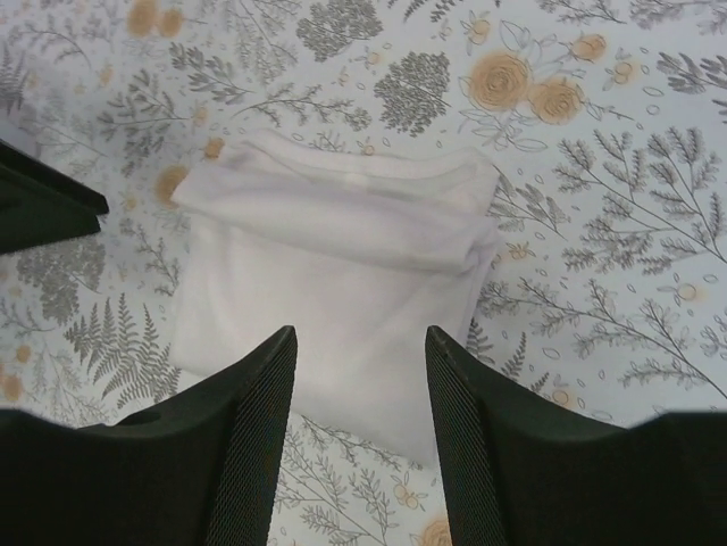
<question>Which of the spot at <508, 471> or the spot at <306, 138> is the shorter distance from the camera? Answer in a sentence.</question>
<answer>Between the spot at <508, 471> and the spot at <306, 138>, the one more in the foreground is the spot at <508, 471>.</answer>
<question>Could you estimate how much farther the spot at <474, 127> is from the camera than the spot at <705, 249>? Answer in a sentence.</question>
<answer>Along the depth axis, the spot at <474, 127> lies beyond the spot at <705, 249> by 54 millimeters.</answer>
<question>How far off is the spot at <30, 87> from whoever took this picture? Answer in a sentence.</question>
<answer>The camera is separated from the spot at <30, 87> by 490 millimeters.</answer>
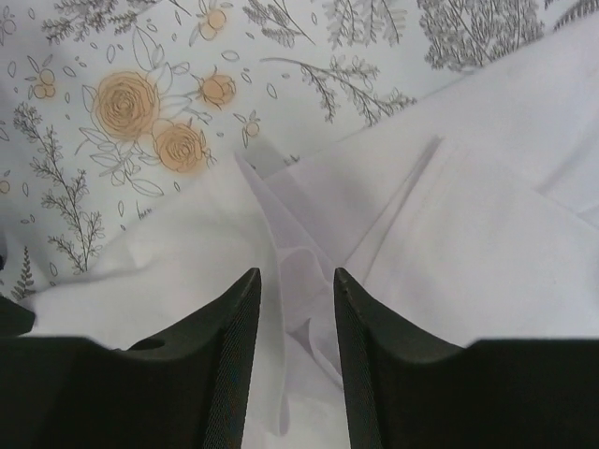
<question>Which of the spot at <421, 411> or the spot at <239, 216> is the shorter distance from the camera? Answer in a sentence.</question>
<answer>Between the spot at <421, 411> and the spot at <239, 216>, the one more in the foreground is the spot at <421, 411>.</answer>
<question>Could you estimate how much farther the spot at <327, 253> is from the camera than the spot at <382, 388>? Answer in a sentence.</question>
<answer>Along the depth axis, the spot at <327, 253> lies beyond the spot at <382, 388> by 147 millimeters.</answer>
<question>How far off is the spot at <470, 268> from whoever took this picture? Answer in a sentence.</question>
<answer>The camera is separated from the spot at <470, 268> by 200 millimeters.</answer>
